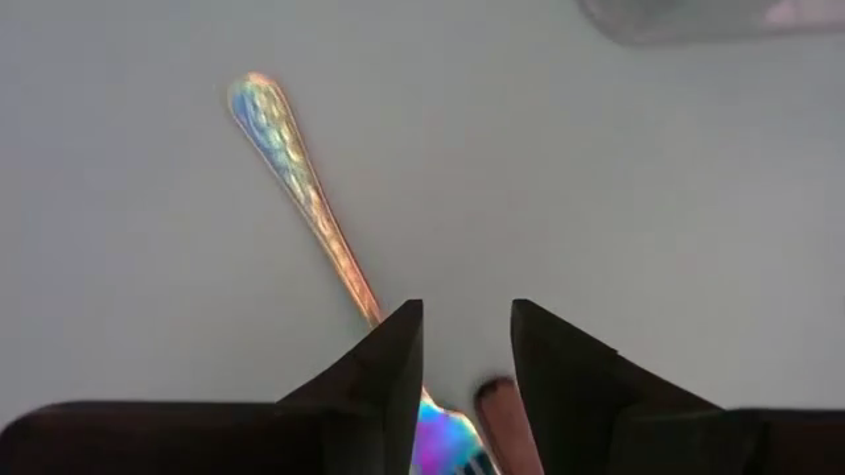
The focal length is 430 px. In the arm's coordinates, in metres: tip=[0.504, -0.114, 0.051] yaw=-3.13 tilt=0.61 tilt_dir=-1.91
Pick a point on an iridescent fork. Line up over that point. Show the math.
Iridescent fork: at (303, 198)
Going straight down, the gripper lands at: (424, 322)
Offset right in the image ≈ -0.045 m
Offset up in the image ≈ 0.044 m
Image right, in the arm's axes = (cos(yaw), sin(yaw)) = (cos(-3.13), sin(-3.13)) = (-1.000, -0.012)
Image up, in the arm's axes = (-sin(yaw), cos(yaw)) = (0.012, -1.000)
Move = offset right × image right + offset up × image up = -0.045 × (-1.000, -0.012) + 0.044 × (0.012, -1.000) = (0.046, -0.043) m
Target = tip + move = (0.504, -0.114) + (0.046, -0.043) = (0.550, -0.157) m
Distance to move = √(0.046² + (-0.043)²) = 0.063 m
Lined up before moving (within 0.02 m)? 0.063 ≥ 0.02, so no
